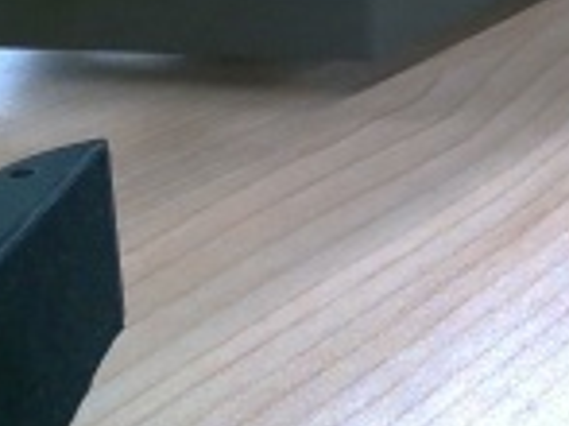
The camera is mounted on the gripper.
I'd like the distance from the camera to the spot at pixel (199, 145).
approx. 7.7 inches
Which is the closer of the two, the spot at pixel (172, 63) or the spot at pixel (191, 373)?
the spot at pixel (191, 373)
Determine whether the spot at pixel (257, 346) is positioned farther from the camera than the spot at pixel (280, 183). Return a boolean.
false
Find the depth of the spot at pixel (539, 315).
approx. 6.2 inches
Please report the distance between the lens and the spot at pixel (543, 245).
approx. 6.6 inches
